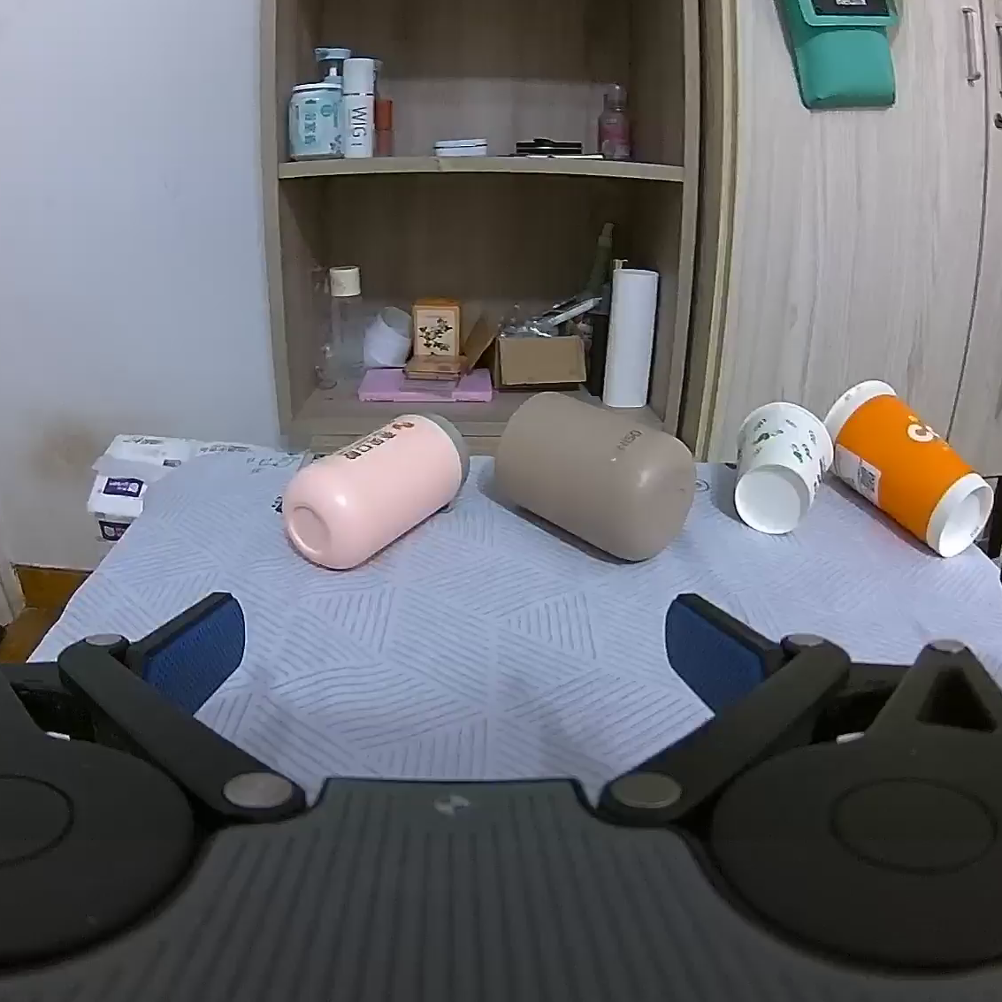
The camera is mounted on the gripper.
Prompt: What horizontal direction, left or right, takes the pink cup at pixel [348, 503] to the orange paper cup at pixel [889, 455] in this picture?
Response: right

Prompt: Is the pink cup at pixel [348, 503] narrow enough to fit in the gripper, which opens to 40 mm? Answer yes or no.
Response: no

